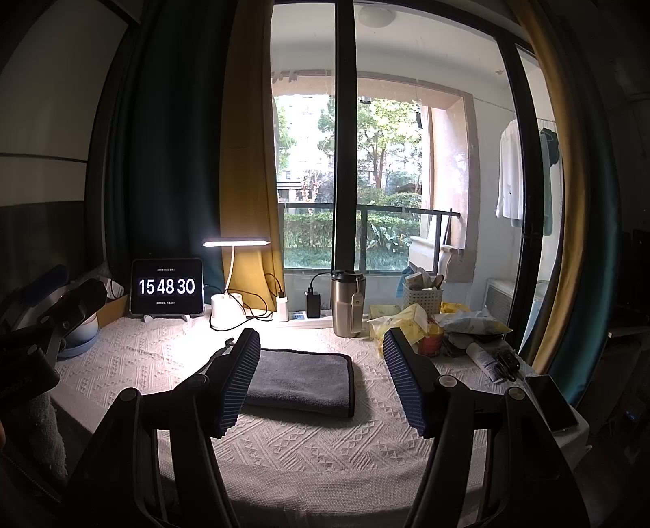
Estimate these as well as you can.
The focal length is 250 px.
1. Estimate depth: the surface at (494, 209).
200.5 cm
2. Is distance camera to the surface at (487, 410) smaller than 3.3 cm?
No
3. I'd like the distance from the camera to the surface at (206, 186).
65.7 cm
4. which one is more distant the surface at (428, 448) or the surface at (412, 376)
The surface at (428, 448)
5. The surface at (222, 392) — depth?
7.1 cm
